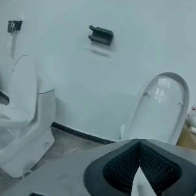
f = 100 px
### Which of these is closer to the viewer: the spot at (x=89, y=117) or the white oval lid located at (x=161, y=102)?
Going with the white oval lid located at (x=161, y=102).

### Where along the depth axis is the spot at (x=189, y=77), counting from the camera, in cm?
51.8 cm.

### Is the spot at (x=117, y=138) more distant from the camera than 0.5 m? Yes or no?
yes

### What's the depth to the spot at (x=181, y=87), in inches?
I'd estimate 16.8 in.

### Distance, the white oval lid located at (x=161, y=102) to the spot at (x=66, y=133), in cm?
Around 108.3 cm.

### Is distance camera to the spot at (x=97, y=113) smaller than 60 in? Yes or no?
yes

